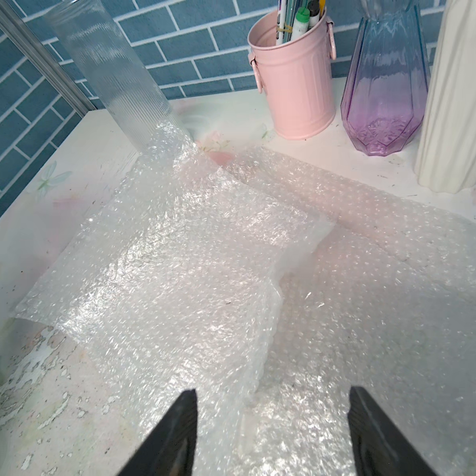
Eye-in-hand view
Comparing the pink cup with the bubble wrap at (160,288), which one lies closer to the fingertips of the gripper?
the bubble wrap
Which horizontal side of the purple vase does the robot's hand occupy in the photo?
left
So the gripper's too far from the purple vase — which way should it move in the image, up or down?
up
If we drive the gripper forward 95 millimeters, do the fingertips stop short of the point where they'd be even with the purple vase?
yes
